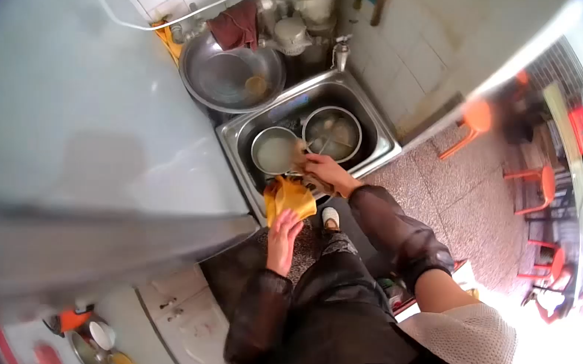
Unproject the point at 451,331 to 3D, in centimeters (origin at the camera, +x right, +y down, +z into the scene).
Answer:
(16.4, 15.6, 15.3)

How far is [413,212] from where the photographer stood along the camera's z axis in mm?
1295

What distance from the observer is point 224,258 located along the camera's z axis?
1.279m

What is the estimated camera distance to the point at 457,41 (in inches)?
10.53

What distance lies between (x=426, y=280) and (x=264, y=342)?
30.6 centimetres

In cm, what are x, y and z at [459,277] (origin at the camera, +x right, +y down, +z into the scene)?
(77.4, 44.9, 77.1)

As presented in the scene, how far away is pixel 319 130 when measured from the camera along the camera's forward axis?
78.9 cm

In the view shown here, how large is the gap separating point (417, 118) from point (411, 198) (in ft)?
3.132

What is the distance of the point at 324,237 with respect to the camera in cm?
125.3

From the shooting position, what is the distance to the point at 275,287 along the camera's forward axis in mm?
408

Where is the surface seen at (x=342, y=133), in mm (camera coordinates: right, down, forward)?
(183, -172, 788)

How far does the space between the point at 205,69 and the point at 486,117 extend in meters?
1.404

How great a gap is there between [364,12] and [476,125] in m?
0.975

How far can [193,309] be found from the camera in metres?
0.908

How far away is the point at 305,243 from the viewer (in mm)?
1331

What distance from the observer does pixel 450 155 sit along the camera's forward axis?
132.8cm
